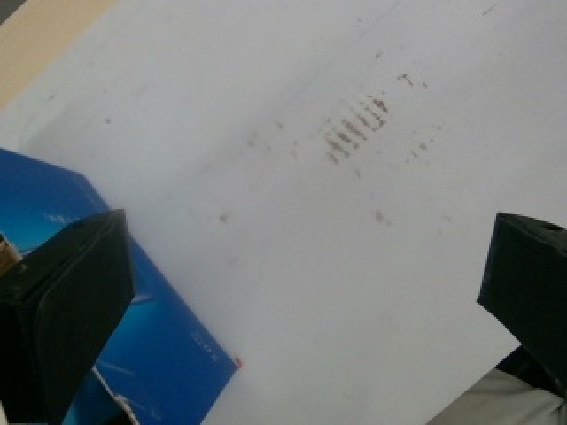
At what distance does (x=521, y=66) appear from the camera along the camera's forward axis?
0.352m

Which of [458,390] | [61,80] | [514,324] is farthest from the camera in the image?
[61,80]

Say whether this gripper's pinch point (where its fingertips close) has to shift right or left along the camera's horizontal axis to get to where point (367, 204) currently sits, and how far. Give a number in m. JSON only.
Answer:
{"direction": "right", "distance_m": 0.071}

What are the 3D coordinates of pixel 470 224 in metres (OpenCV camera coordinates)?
(0.165, 0.010, 0.347)

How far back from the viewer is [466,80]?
13.97 inches

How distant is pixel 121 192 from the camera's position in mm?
371

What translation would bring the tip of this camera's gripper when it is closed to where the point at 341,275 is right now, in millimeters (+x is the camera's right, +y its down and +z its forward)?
(47, 49, 237)

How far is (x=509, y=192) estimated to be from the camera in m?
0.346

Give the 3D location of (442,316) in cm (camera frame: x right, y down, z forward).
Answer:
(13.9, 9.1, 34.3)

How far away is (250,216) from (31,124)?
0.251m

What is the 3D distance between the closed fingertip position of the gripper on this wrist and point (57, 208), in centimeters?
23.8

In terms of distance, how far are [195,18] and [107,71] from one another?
105 mm

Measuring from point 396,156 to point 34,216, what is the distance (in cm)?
29.2

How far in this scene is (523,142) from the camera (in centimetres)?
34.8

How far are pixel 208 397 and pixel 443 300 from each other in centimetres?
21.5

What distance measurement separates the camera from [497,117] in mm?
351

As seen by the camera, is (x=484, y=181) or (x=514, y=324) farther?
(x=484, y=181)

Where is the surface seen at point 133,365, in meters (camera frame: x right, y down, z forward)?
(-0.091, 0.093, 0.228)

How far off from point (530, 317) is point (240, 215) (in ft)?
0.968

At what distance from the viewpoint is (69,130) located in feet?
1.250

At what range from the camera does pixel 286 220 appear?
358 mm

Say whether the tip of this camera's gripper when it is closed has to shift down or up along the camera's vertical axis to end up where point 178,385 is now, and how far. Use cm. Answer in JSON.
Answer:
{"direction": "down", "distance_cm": 10.8}

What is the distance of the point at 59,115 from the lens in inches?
15.09

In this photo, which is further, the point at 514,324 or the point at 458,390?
the point at 458,390

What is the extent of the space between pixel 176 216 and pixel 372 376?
232mm

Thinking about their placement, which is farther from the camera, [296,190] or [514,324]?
[296,190]

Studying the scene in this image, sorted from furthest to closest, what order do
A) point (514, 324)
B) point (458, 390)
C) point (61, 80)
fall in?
point (61, 80) → point (458, 390) → point (514, 324)
